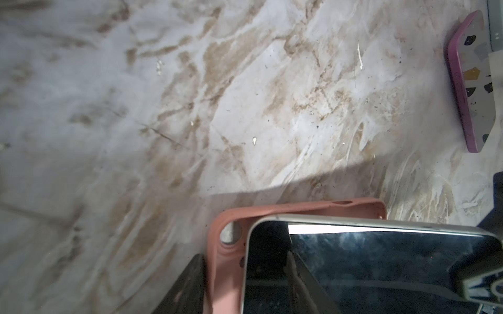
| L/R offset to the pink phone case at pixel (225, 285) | left: 1.1 cm |
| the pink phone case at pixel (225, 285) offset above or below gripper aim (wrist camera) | down: 1.0 cm |
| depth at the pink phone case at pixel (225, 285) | 9.6 cm |
